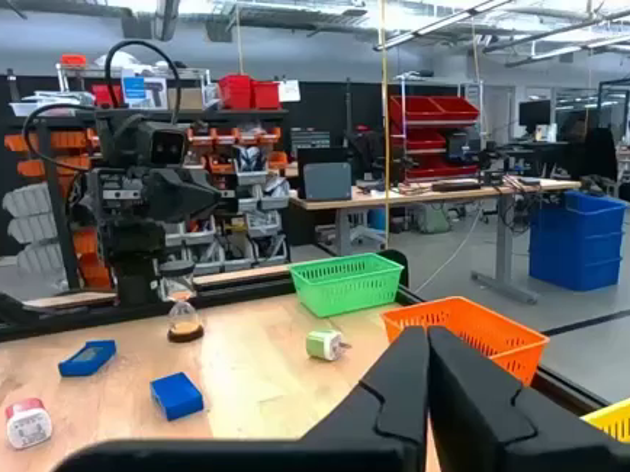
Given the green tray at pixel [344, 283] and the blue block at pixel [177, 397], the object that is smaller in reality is the blue block.
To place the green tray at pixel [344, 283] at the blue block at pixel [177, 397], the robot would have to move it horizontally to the left in the image.
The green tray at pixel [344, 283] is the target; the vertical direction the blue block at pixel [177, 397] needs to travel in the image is up.
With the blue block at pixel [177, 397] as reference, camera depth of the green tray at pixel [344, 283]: farther.
